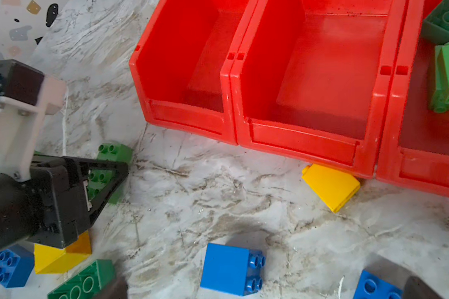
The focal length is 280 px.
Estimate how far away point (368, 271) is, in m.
0.214
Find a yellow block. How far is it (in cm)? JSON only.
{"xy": [333, 185], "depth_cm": 23.1}
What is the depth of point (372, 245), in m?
0.220
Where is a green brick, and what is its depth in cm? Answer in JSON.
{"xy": [85, 285], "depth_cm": 26.9}
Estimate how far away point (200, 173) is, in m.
0.297
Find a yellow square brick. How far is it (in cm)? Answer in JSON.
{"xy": [54, 261], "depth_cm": 28.0}
